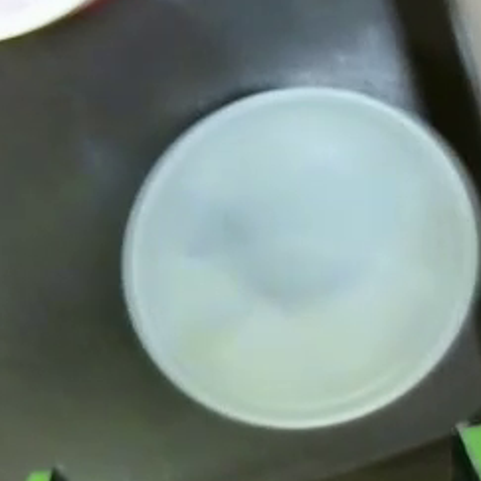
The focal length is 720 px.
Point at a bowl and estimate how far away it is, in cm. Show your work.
Position in the image: (305, 242)
Endpoints: (302, 90), (302, 428)
Size in the image = 428 - 90 = 338 px
Actual size ≈ 13.4 cm
Distance from the camera = focal length * actual size / size in the image = 720 * 13.4 / 338 = 28.5 cm
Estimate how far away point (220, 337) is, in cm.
27.4
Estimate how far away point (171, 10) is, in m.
0.265
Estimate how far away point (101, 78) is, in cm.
26.6
